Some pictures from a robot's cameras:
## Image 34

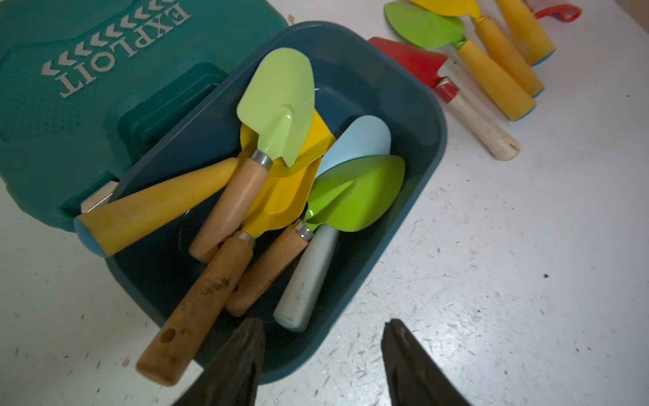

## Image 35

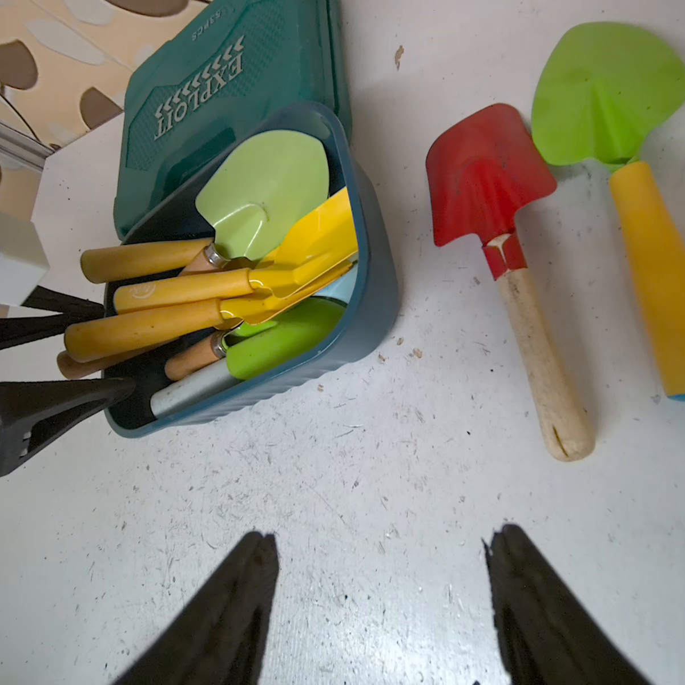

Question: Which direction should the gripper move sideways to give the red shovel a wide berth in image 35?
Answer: left

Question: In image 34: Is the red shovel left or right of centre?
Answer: right

